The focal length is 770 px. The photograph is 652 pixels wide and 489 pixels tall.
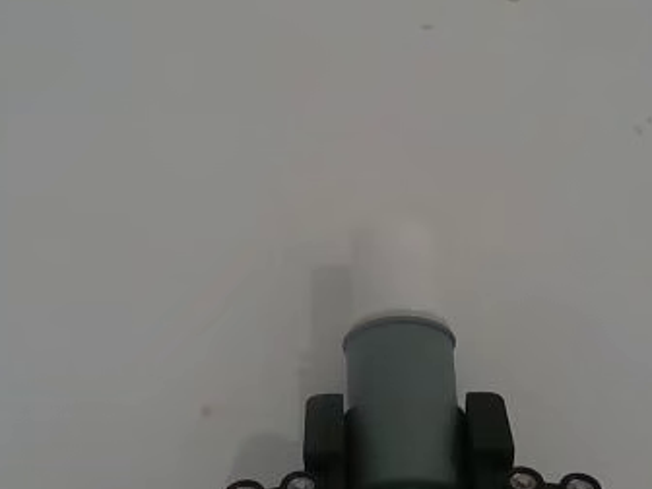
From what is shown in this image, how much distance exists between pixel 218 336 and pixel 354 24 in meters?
0.110

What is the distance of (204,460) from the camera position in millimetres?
168

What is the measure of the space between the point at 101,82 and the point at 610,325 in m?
0.152

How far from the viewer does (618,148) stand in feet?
0.713

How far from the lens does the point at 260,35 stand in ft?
0.769

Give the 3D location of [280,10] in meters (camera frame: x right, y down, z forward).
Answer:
(-0.013, -0.070, 0.242)

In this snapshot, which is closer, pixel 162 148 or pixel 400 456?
pixel 400 456

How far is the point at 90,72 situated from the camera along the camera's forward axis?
0.734 ft

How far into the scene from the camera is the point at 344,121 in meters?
0.217

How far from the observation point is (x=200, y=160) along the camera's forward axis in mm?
208

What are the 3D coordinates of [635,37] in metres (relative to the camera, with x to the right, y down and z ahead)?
(0.099, -0.066, 0.245)

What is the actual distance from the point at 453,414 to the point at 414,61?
4.62 inches

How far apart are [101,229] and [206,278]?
30 mm

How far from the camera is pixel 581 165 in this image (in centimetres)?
21.3

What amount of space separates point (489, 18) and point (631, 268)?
9.6 cm

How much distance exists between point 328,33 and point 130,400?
0.408ft

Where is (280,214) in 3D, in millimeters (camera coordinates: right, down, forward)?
(-11, -7, 200)

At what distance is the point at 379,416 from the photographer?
15.4cm

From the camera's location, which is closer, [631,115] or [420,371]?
[420,371]

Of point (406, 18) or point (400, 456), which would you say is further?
point (406, 18)

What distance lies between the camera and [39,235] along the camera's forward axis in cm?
19.6
